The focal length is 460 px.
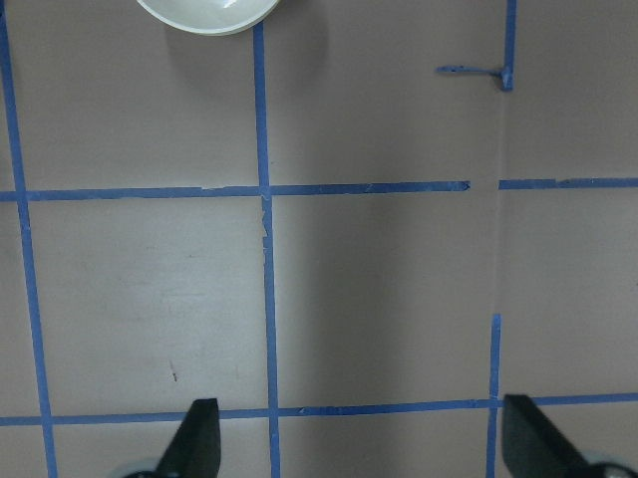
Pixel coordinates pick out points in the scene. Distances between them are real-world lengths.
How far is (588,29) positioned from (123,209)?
1.625ft

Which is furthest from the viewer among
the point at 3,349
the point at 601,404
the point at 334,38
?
the point at 601,404

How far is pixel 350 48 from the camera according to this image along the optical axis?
0.448 meters

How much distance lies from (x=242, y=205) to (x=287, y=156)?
6.7 cm

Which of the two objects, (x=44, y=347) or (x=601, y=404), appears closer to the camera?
(x=44, y=347)

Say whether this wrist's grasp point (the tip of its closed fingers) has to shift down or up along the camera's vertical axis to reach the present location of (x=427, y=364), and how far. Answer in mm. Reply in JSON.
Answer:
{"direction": "down", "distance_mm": 77}

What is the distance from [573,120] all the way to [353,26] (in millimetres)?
241

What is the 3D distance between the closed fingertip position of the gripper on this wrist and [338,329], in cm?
33.3

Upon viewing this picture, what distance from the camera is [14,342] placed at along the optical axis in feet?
1.572

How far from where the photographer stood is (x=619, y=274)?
0.494m

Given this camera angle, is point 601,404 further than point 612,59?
Yes

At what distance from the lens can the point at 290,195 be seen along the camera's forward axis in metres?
0.467

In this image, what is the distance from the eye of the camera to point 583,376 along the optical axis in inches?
20.10

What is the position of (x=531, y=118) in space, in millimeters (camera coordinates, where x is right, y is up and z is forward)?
(211, 124, 464)

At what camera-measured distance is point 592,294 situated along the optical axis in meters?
0.496

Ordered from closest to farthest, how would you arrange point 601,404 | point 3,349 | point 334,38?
point 334,38 → point 3,349 → point 601,404

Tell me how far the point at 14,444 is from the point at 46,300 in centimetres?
16.8

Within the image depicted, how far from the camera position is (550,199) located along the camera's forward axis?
0.478 m

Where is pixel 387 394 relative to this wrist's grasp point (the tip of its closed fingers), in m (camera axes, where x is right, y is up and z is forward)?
(0.059, -0.111, 0.344)

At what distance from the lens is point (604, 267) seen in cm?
49.2

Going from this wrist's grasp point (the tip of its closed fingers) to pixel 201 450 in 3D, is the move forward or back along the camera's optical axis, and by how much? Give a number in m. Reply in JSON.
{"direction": "back", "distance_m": 0.035}

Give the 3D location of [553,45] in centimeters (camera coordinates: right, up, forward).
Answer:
(22.9, 19.3, 45.5)

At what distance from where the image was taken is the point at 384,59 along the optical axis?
17.74 inches

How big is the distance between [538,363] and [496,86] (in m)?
0.299

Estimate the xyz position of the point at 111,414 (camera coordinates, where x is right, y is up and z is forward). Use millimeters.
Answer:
(-226, -187, 496)

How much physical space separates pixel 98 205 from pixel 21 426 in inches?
10.12
